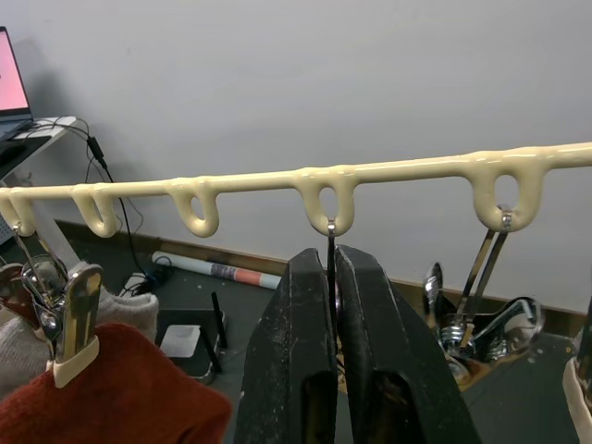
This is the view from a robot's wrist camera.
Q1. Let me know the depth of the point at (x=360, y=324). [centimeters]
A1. 6.9 centimeters

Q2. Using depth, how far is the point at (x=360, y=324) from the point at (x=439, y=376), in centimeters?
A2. 1.6 centimeters

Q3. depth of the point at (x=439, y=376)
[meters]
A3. 0.061 meters

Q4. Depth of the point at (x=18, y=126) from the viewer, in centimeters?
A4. 92.1 centimeters

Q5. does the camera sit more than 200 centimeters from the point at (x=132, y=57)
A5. Nope

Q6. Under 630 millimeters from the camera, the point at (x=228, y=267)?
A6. Nope

